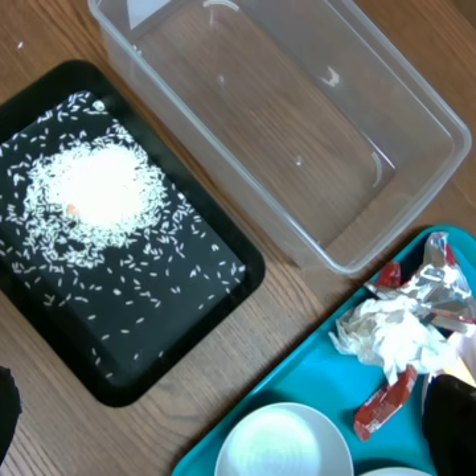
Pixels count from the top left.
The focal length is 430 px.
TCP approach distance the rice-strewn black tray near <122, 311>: 25.7 centimeters
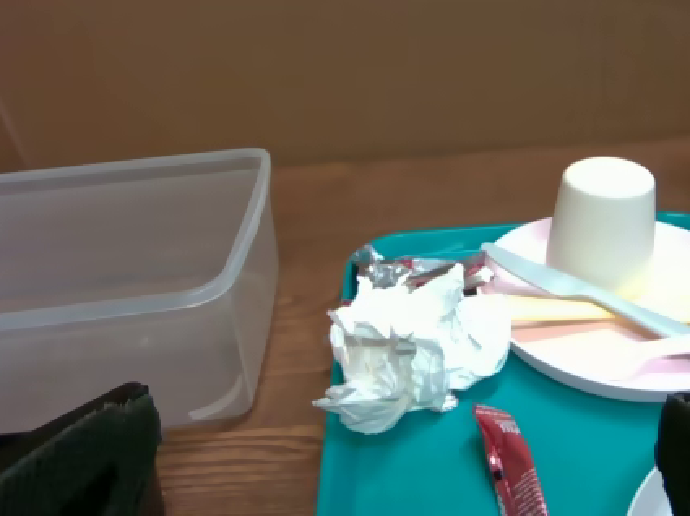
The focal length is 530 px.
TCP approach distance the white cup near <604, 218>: 22.6 centimeters
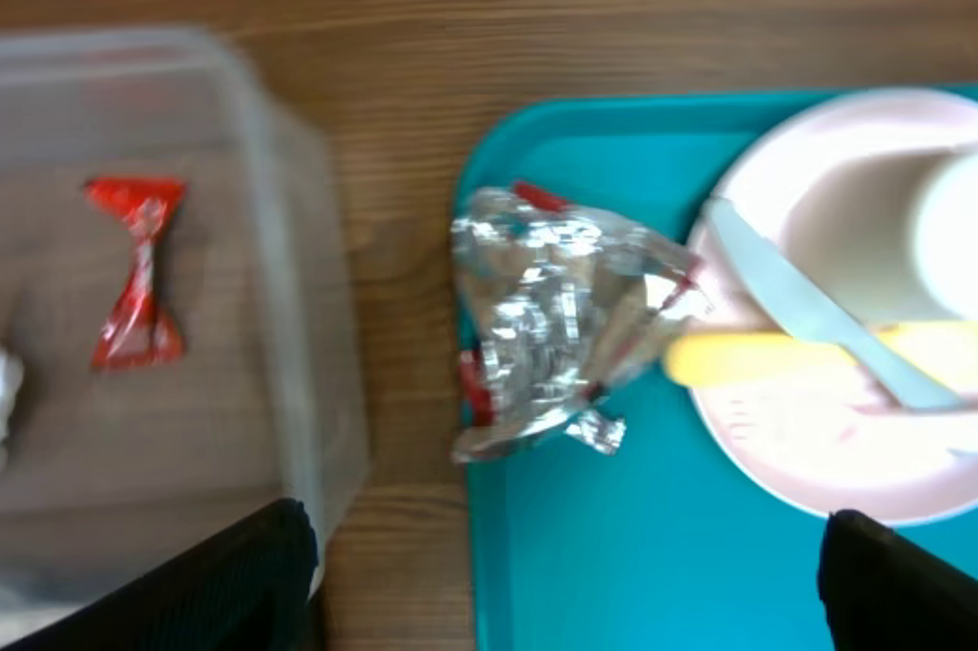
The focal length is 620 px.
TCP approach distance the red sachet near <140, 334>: 17.5 centimeters
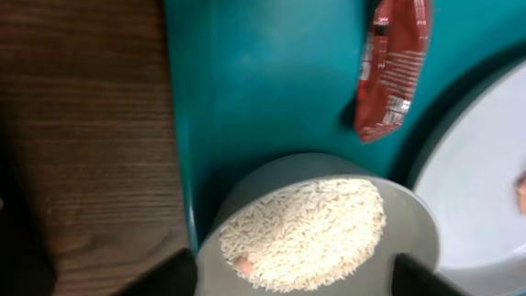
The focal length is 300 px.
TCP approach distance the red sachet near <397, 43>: 6.1 centimeters
